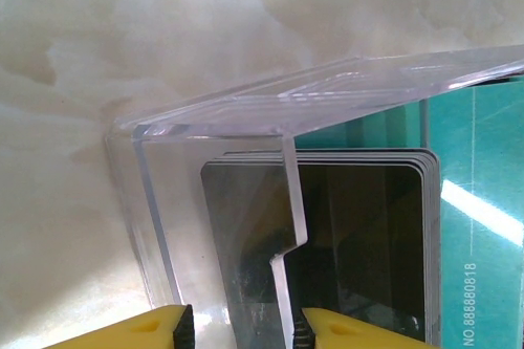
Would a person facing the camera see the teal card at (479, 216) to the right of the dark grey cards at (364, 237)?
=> No.
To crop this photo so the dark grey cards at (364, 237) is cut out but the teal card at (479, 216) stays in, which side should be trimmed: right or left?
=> Left.
